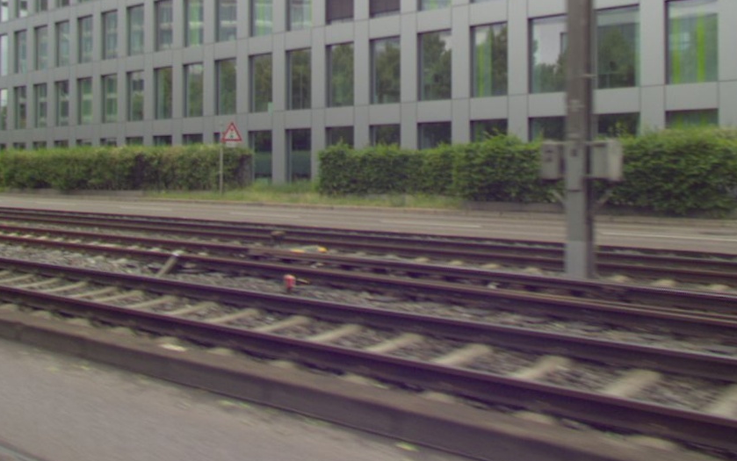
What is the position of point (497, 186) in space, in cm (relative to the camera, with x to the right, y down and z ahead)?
(347, -116, 2368)

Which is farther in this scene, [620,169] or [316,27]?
[316,27]

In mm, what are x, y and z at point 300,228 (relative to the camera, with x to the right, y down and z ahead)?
(-1630, -49, 20910)

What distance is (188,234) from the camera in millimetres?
18089

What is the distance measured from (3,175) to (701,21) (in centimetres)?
3563

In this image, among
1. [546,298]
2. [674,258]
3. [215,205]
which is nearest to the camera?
[546,298]

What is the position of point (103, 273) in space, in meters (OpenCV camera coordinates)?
(-3.72, 0.58, 12.26)

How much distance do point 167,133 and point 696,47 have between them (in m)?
27.1

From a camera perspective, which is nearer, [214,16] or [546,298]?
[546,298]

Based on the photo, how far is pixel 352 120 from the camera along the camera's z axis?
36684mm

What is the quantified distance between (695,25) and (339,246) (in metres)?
18.0

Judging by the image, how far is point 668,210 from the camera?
67.3 ft

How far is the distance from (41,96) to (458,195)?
38.2 metres

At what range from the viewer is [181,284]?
10.8m

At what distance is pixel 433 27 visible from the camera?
33.9 meters

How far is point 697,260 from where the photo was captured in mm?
13302

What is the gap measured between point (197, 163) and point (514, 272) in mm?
24002

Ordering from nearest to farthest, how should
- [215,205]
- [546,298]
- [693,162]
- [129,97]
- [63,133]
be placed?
[546,298]
[693,162]
[215,205]
[129,97]
[63,133]

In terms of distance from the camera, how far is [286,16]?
39145mm

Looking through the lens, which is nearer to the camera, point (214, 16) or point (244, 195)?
point (244, 195)

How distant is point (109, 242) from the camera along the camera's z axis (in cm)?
1635

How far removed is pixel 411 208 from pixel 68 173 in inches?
752

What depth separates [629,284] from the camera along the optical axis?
9.88 m
